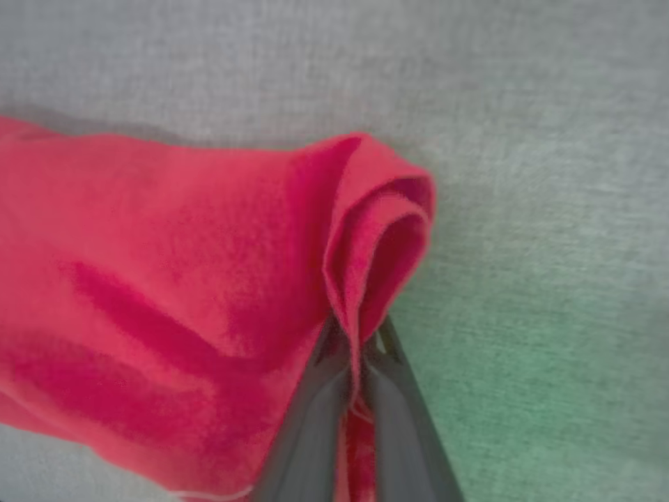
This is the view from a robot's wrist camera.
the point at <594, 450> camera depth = 89mm
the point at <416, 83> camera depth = 90mm
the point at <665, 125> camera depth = 77mm
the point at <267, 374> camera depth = 110mm
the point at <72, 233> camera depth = 112mm
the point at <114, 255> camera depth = 110mm
